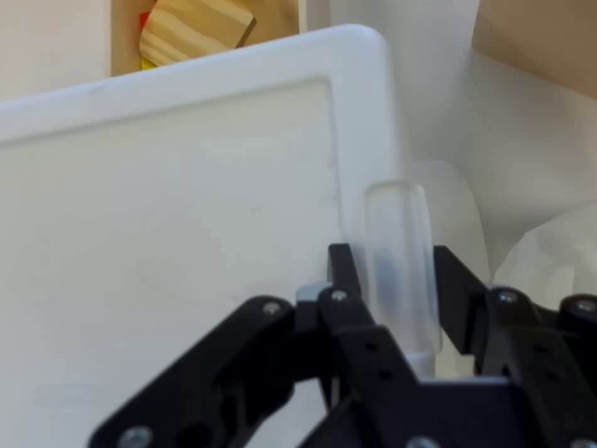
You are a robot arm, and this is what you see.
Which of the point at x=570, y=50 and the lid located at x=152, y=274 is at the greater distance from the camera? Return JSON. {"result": "point at x=570, y=50"}
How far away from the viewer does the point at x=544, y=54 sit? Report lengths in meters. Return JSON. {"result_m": 0.253}
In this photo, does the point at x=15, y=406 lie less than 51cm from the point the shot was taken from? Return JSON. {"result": true}
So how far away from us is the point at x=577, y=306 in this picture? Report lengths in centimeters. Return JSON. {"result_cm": 11.9}
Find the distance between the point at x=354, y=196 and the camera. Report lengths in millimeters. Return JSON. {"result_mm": 171}
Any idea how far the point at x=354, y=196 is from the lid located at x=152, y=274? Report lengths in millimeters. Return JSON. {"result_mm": 98}
